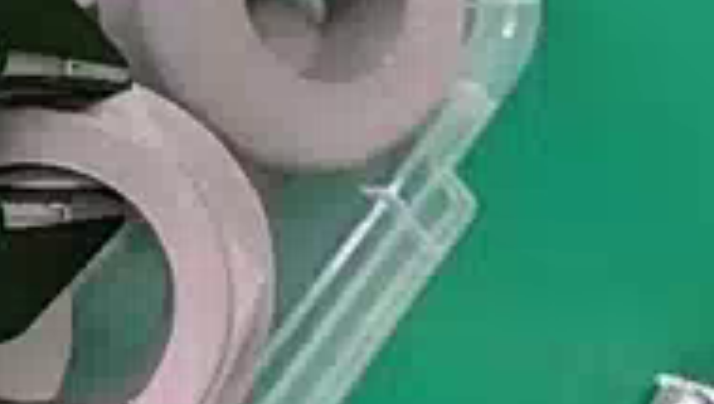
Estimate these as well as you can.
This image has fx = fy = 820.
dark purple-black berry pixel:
Not visible
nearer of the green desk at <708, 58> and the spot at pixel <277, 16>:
The spot at pixel <277, 16>
